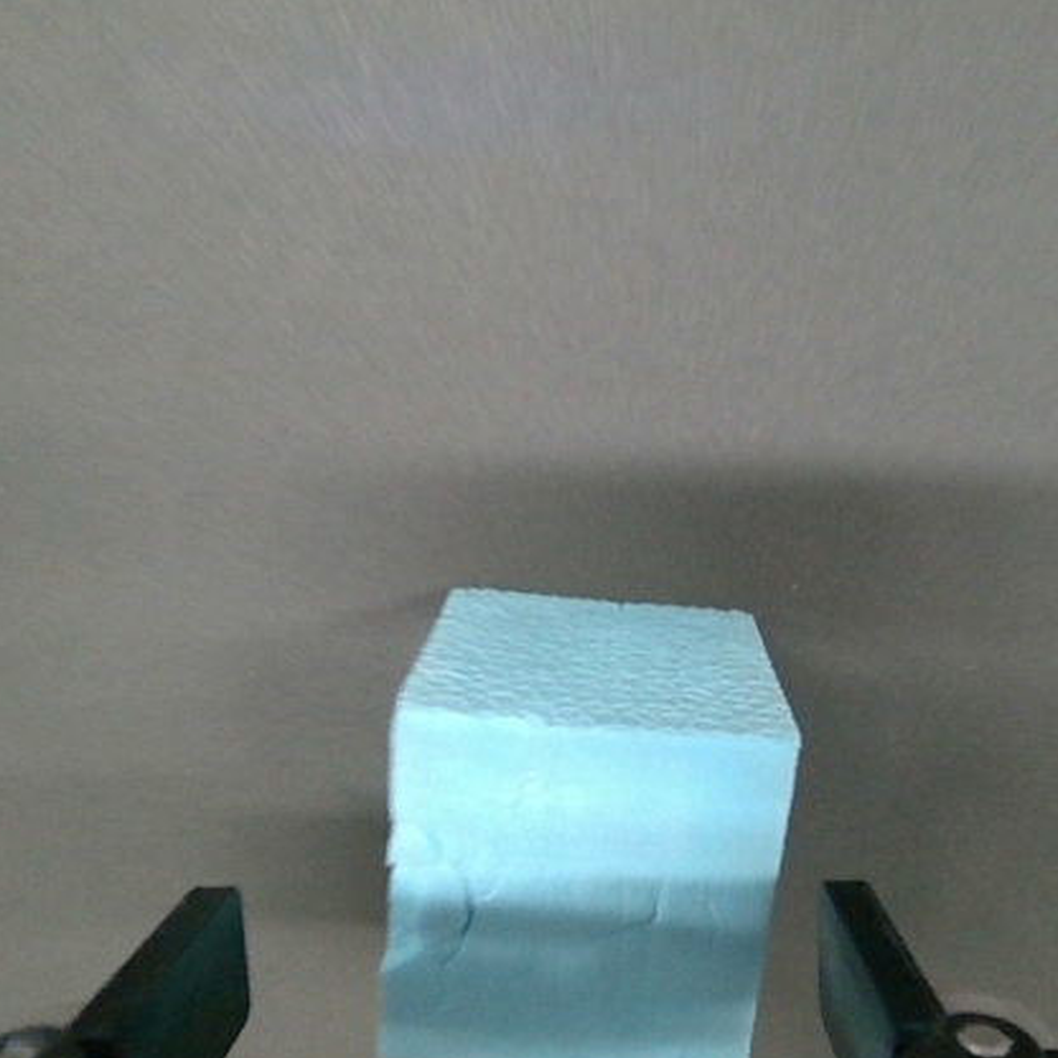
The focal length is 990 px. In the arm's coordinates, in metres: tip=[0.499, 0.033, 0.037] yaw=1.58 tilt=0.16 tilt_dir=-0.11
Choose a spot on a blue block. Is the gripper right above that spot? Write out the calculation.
Blue block: at (593, 754)
Spot straight below the gripper: (536, 948)
Error right in the picture ~ 0.011 m
Error up in the picture ~ 0.048 m
Picture right, in the arm's axes = (cos(yaw), sin(yaw)) = (cos(1.58), sin(1.58)) = (-0.009, 1.000)
Picture up, in the arm's axes = (-sin(yaw), cos(yaw)) = (-1.000, -0.009)
Move = error right * picture right + error up * picture up = 0.011 * (-0.009, 1.000) + 0.048 * (-1.000, -0.009) = (-0.048, 0.011) m
Goal = tip + move = (0.499, 0.033) + (-0.048, 0.011) = (0.451, 0.044) m
Distance to move = sqrt((-0.048)**2 + 0.011**2) = 0.049 m
Lined up (within 0.02 m)? 0.049 >= 0.02, so no
